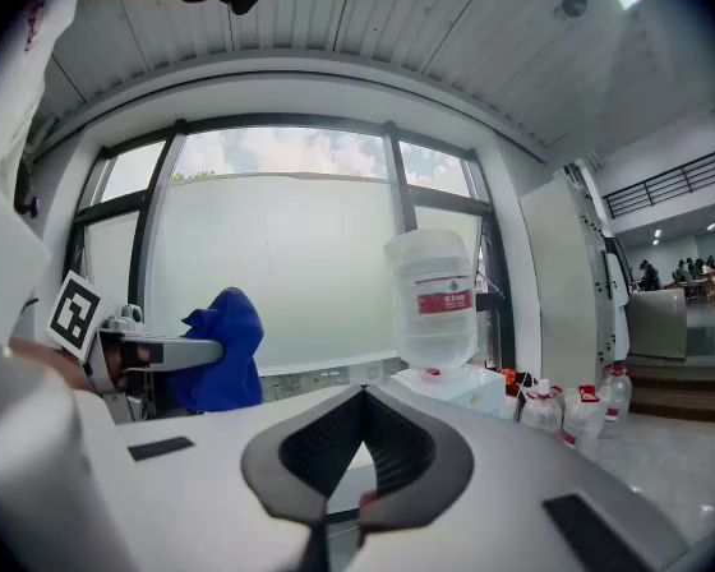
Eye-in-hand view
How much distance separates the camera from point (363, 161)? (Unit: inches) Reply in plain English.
Point (363, 161) is at a depth of 51.8 in.
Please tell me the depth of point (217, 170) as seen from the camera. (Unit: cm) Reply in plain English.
In camera coordinates, point (217, 170) has a depth of 104.3 cm.
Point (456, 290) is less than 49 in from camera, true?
Yes
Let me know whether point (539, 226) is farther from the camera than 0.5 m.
Yes
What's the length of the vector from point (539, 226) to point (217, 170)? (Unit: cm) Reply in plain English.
Taking depth into account, point (539, 226) and point (217, 170) are 230.2 cm apart.
